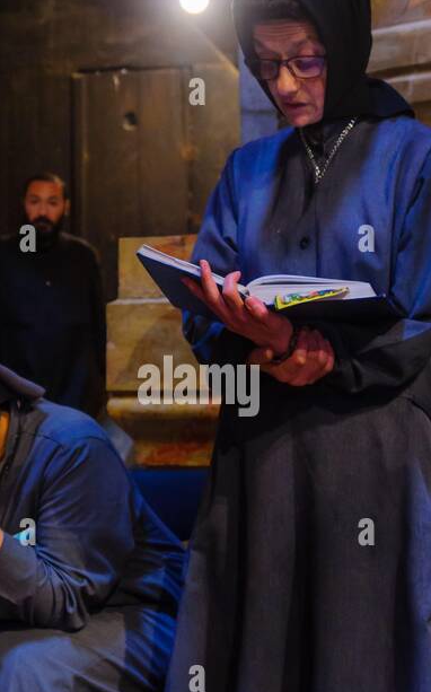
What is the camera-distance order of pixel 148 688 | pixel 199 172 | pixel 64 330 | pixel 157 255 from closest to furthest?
pixel 157 255, pixel 148 688, pixel 64 330, pixel 199 172

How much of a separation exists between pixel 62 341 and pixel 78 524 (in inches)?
107

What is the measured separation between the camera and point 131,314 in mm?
3411

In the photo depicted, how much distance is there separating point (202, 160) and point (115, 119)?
1.80ft

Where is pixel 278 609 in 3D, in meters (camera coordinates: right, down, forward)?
(0.10, 0.44, 2.27)

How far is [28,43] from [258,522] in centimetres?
576

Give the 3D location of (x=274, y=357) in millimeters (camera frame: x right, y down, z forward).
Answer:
(93, 18, 2171)

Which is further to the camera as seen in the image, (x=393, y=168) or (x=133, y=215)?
(x=133, y=215)

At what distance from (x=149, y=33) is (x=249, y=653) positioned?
5.63 metres

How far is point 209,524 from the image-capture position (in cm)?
236

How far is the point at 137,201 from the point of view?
739cm

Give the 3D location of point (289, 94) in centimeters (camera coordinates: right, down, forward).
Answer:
(13, -43, 238)

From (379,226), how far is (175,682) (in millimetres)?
848

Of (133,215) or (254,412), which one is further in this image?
(133,215)

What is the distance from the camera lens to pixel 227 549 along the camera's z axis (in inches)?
91.7

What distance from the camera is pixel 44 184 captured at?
530 cm

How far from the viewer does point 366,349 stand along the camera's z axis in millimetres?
2201

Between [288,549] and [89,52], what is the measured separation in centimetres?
562

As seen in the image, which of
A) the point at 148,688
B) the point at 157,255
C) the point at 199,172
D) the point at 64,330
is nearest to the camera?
the point at 157,255

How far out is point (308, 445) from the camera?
2.29 m

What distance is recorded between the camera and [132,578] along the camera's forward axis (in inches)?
107

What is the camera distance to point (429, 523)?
2223 mm

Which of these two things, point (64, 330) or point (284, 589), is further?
point (64, 330)
